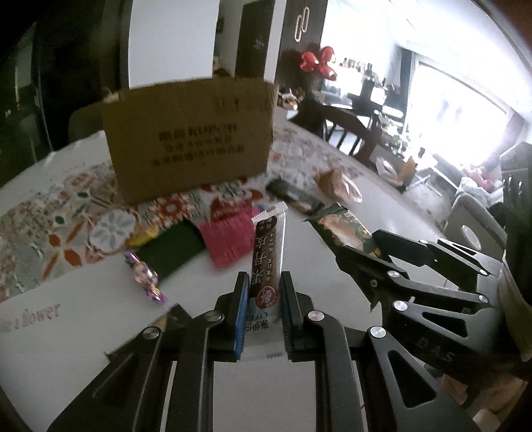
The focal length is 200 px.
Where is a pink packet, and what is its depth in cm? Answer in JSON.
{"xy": [229, 239], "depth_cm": 20.5}
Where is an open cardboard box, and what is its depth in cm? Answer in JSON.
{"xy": [190, 140], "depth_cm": 23.0}
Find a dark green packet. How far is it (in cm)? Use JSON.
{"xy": [170, 248], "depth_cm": 20.1}
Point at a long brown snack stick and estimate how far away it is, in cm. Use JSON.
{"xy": [266, 263], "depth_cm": 12.2}
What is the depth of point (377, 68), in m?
2.541
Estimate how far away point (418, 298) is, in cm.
7.9
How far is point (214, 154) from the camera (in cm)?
26.3
